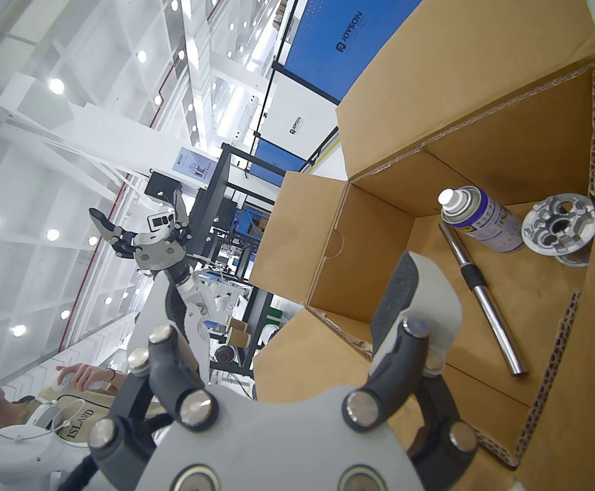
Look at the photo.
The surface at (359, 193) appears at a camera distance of 38 centimetres.
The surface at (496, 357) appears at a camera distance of 22 centimetres.
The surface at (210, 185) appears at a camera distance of 80 centimetres.
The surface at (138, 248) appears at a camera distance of 33 centimetres.
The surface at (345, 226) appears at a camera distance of 38 centimetres.
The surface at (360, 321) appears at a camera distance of 38 centimetres.
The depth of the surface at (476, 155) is 21 centimetres.
